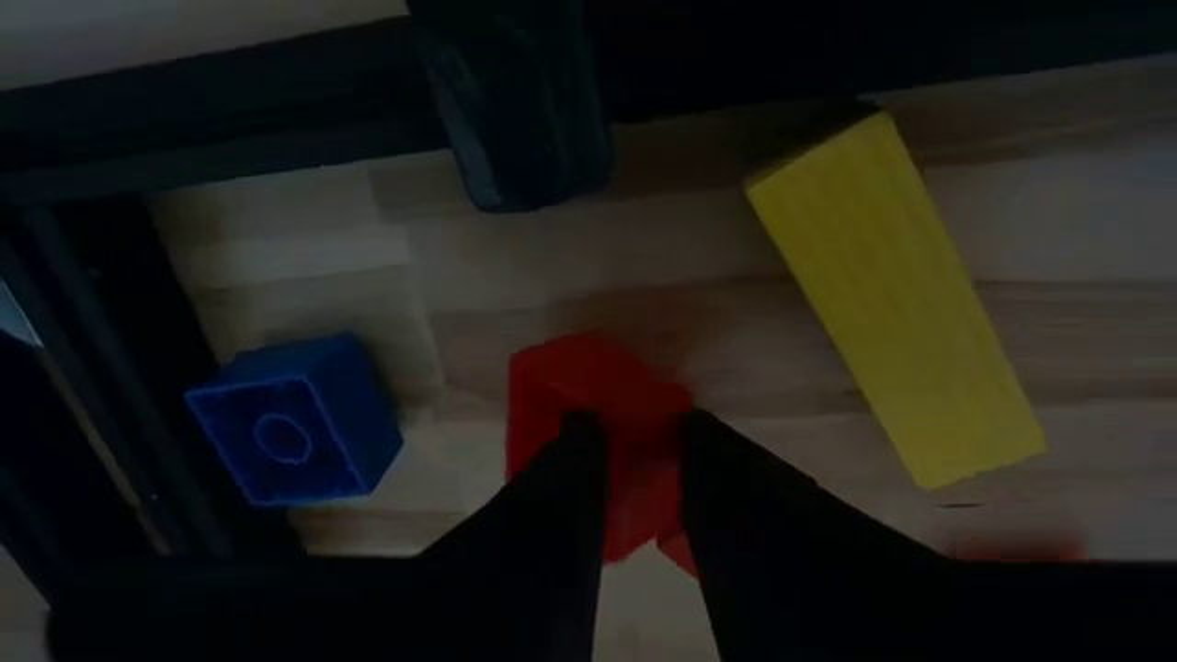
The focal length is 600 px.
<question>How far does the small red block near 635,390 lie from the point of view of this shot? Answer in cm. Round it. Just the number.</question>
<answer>12</answer>
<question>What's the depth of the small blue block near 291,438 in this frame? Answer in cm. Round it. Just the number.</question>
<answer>13</answer>
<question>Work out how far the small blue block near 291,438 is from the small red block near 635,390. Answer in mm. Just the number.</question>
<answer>76</answer>
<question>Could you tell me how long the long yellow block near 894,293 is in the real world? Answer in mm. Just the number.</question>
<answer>74</answer>
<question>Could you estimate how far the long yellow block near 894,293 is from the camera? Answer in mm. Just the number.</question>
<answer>100</answer>
